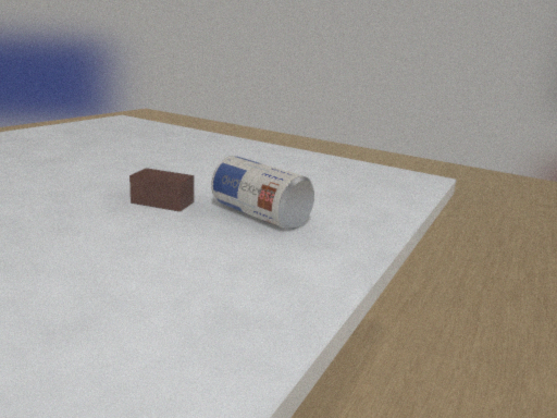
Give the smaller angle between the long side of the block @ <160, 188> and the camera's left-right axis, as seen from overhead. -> roughly 16 deg
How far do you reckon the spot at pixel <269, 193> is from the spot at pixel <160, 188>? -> roughly 146 mm
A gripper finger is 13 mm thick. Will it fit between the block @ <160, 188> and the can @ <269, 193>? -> yep
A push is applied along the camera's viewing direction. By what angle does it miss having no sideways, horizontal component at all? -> roughly 70 deg
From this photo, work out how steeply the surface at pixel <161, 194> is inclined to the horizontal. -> roughly 90 deg
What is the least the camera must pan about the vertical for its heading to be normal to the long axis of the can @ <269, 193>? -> roughly 41 deg
